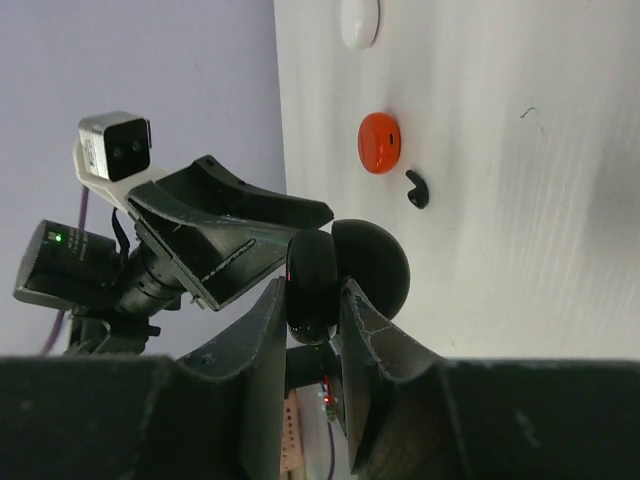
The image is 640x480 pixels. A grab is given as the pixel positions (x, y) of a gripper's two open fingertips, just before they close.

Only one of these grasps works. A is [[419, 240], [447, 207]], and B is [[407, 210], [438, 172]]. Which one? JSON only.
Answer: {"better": "B", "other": "misses"}

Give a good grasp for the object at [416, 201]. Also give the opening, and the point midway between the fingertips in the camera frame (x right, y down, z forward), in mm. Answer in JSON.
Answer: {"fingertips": [[407, 215], [437, 165]], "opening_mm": 57, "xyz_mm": [72, -34, 277]}

